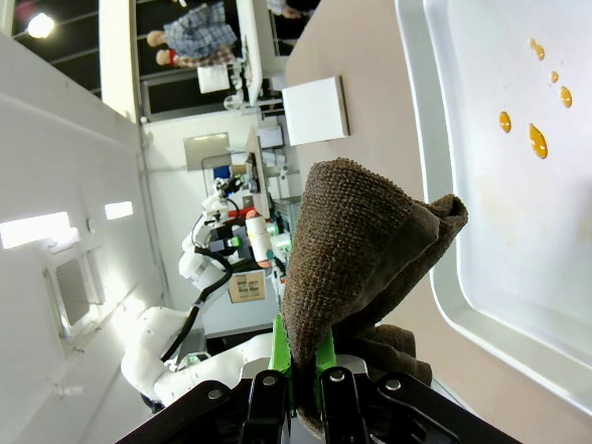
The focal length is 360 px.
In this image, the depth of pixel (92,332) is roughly 288 cm.
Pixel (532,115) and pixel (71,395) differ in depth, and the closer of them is pixel (532,115).
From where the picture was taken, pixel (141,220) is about 535 cm away.
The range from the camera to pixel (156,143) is 566 cm.
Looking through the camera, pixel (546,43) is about 19 cm away.
